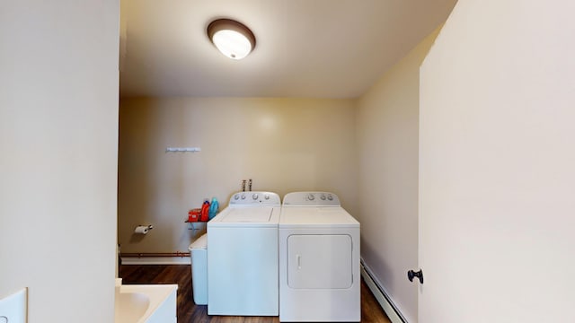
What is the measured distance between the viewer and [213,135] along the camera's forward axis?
2.82m

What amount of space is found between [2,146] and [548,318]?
1.07 meters

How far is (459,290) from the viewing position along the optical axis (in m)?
0.67

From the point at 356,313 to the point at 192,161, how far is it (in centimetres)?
255

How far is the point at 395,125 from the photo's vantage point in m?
1.81

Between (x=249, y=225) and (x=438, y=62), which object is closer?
(x=438, y=62)

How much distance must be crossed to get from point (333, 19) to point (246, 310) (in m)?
2.43

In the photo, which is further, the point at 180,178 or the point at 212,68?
the point at 180,178

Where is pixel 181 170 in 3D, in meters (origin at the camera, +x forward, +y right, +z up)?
(2.83, -1.48, -0.12)

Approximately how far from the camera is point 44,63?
15.8 inches

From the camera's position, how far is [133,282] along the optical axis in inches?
94.1

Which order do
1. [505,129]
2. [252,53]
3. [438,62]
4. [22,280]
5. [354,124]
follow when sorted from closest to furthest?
[22,280] < [505,129] < [438,62] < [252,53] < [354,124]

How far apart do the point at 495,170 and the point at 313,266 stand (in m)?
1.54

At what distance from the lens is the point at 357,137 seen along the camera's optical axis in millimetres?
2771

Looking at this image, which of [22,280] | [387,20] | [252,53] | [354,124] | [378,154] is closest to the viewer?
[22,280]

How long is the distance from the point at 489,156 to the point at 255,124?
8.24ft

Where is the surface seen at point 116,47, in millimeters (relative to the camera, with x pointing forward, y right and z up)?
(578, -485, 324)

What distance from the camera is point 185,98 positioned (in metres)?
2.81

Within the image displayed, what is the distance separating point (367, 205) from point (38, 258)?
8.52ft

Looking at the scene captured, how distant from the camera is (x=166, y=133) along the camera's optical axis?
283 centimetres

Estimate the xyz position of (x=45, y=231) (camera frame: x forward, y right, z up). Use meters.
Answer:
(0.41, -0.48, -0.14)

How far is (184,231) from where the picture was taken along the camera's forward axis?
282cm
